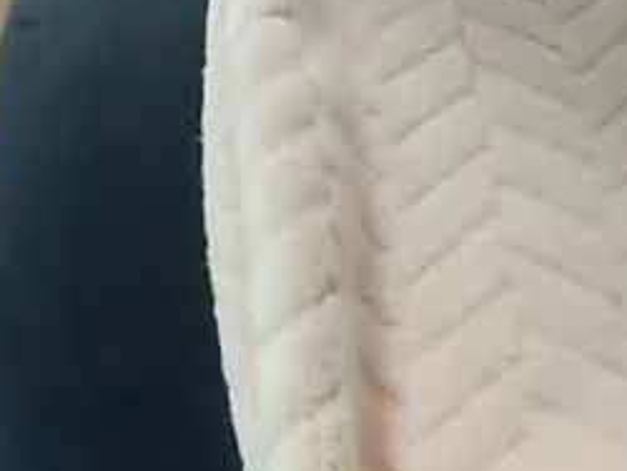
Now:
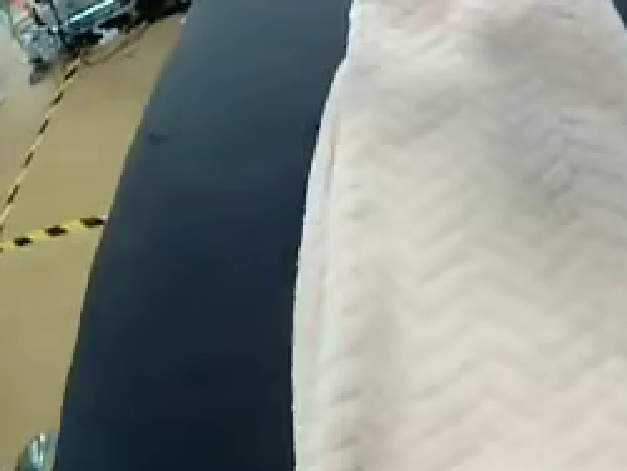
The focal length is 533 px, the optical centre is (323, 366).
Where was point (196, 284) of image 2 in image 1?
[81, 193]
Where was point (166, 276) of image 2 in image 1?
[46, 191]
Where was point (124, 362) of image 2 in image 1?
[14, 318]
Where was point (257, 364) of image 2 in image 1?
[171, 297]
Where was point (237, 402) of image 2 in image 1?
[153, 356]
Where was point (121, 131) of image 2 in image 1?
hidden
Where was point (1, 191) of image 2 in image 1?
out of view
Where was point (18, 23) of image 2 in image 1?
out of view
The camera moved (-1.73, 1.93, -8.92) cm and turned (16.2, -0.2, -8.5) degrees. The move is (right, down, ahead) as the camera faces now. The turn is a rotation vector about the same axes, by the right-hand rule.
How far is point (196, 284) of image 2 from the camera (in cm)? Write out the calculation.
Match in image 1: (81, 193)
Lens distortion: too large to triangulate
Estimated depth ≈ 29.3 cm
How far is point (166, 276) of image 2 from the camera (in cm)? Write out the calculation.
Match in image 1: (46, 191)
Lens distortion: too large to triangulate
Estimated depth ≈ 30.2 cm
